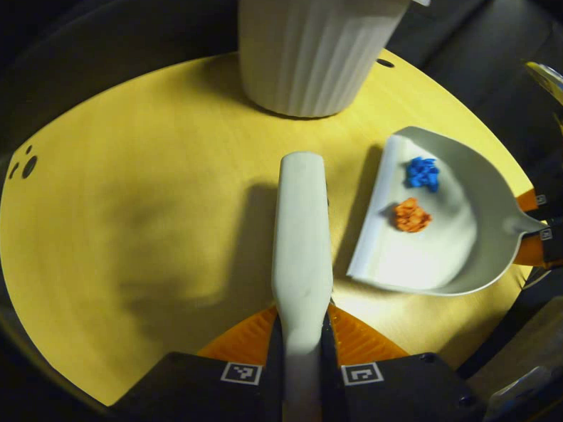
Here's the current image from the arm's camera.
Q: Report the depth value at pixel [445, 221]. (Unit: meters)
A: 0.223 meters
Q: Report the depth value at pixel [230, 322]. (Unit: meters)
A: 0.178 meters
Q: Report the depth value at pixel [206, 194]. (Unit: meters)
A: 0.230 meters
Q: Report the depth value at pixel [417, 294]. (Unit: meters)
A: 0.196 meters
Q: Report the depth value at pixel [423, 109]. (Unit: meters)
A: 0.336 meters
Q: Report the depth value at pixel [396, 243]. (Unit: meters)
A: 0.216 meters
